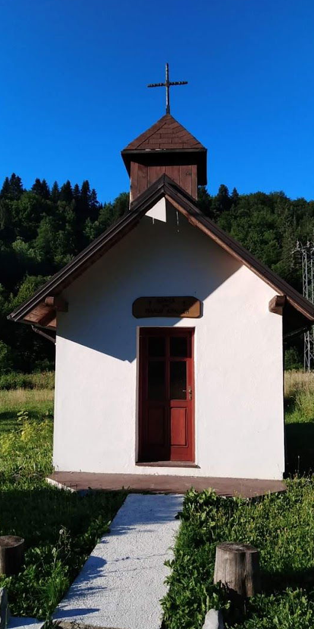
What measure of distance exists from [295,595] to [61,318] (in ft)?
15.7

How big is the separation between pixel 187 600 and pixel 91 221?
58576mm

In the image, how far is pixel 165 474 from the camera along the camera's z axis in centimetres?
639

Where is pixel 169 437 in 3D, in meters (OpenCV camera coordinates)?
(0.19, 1.93, 6.82)

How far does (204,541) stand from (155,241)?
13.8 ft

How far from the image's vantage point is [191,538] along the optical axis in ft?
14.0

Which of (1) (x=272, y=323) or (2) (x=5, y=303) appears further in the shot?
(2) (x=5, y=303)

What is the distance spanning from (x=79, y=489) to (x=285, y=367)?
104ft

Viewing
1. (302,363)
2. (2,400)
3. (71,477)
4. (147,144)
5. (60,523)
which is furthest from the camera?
(302,363)

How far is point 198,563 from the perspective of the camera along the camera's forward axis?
3.76 metres

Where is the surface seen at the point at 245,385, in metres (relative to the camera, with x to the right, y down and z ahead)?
(1.30, 1.04, 6.39)

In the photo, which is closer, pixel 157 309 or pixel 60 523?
pixel 60 523

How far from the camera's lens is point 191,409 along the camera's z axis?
677cm

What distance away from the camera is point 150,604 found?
3282 millimetres

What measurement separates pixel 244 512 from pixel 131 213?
4.17m

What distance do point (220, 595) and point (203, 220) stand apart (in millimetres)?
4458

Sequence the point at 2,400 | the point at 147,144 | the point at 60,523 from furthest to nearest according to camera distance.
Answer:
the point at 2,400 → the point at 147,144 → the point at 60,523

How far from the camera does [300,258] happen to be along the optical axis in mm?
37573

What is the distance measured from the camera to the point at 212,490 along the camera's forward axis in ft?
17.7

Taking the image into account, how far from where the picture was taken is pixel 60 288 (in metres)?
6.35

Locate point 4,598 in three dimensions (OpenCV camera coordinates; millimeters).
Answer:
(-1066, 1985, 3042)

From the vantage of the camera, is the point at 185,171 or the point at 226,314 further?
the point at 185,171

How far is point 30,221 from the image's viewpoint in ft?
194
